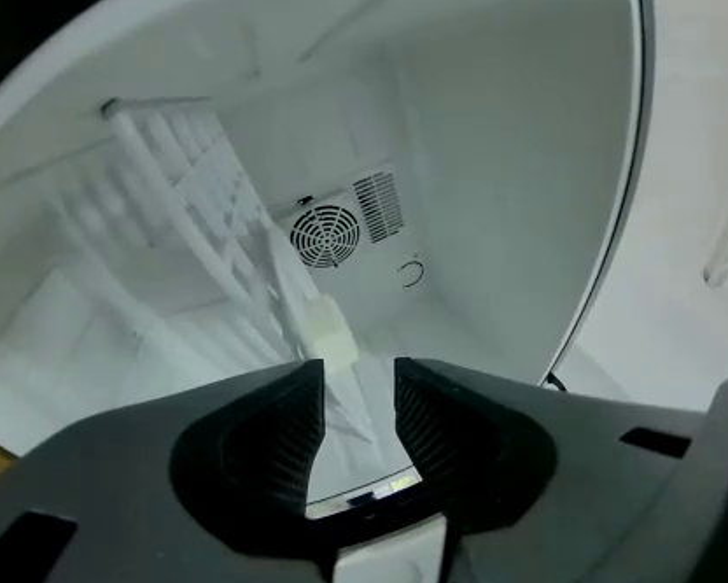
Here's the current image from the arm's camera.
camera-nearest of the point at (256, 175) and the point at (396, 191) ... point at (256, 175)
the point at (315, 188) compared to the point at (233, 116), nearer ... point at (233, 116)
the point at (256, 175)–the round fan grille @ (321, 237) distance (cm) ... 9.4
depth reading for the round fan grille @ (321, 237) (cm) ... 28.0
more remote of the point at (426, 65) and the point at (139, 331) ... point at (139, 331)
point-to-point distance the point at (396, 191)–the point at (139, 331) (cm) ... 35.0
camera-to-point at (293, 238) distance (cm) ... 27.1
